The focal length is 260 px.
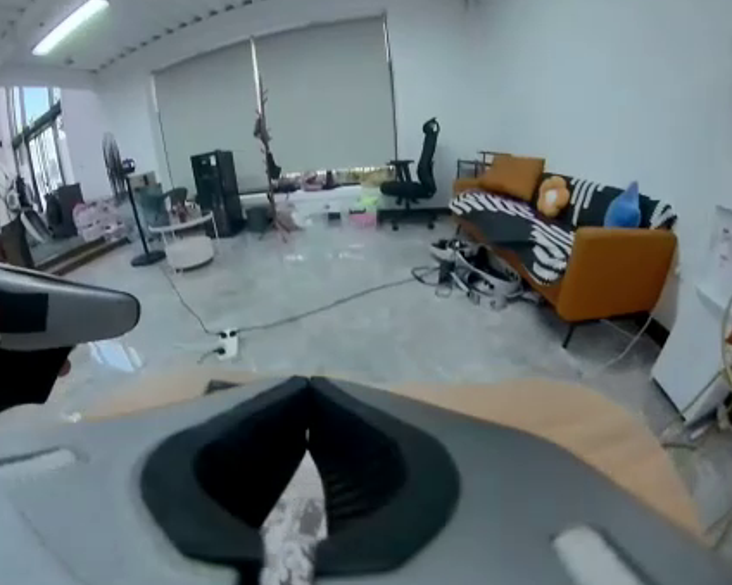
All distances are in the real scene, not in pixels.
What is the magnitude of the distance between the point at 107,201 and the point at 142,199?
0.85 m

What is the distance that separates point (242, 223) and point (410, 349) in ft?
10.20

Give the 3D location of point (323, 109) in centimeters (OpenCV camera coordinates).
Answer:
(-48.5, -245.7, 298.2)

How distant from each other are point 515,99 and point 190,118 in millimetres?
4305

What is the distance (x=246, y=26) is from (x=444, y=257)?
12.726 feet

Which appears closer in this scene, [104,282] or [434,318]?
[434,318]

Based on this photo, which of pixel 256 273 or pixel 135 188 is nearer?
pixel 256 273

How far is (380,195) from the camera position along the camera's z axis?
3256mm

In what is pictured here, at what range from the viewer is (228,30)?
85.29 inches

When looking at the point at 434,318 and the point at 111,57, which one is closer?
the point at 434,318

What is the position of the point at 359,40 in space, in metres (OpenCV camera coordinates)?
(0.088, -3.244, 2.523)

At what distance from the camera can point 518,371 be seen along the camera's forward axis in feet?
3.62

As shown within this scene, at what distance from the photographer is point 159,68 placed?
7.488ft

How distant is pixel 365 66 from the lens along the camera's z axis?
271.4cm

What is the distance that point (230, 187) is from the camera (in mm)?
2920

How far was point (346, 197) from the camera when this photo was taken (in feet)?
10.96

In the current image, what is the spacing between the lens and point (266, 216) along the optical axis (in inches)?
123.79

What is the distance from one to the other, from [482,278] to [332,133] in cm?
281.5

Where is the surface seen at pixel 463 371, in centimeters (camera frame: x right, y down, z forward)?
(42.3, 34.3, 113.5)

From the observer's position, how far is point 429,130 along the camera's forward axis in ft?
8.62

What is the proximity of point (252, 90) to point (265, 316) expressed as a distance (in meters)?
3.33
